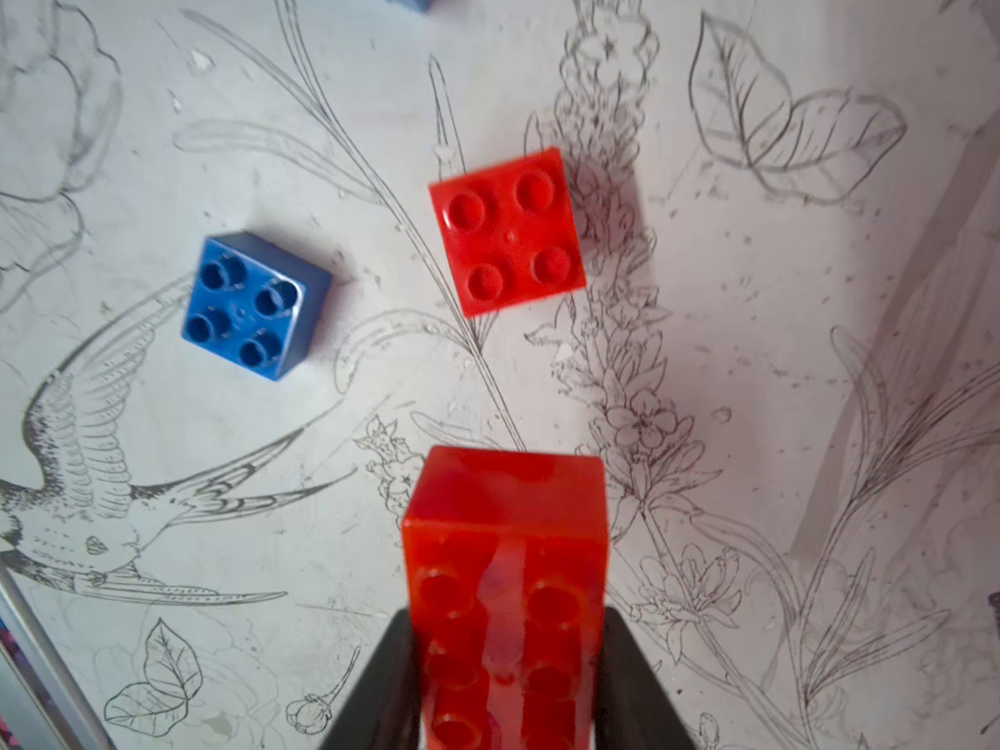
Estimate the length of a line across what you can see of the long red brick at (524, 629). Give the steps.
Physical size ≈ 3.0 cm
Edge pixels: (411, 621), (601, 635)
Size in pixels = √((601 − 411)² + (635 − 621)²) = 191 px
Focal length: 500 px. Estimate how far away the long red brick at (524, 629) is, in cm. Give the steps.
Distance from the camera = focal length × physical size / size in pixels = 500 × 3.0 / 191 = 7.9 cm
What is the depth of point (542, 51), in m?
0.14
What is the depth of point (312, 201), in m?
0.16
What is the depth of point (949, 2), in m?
0.13
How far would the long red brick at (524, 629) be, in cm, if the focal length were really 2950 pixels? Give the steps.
Distance from the camera = focal length × physical size / size in pixels = 2950 × 3.0 / 191 = 46.3 cm
